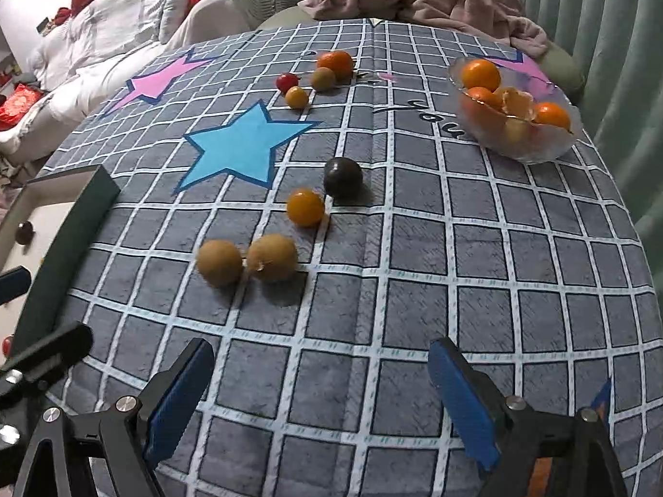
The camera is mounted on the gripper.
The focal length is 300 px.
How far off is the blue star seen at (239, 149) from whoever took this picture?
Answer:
Looks like 22.8 cm.
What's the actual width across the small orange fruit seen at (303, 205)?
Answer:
Looks like 2.2 cm.
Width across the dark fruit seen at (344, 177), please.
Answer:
2.4 cm, roughly.
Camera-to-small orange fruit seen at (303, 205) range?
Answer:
Approximately 16.6 cm.
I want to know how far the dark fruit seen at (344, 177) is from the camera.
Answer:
Around 17.3 cm.
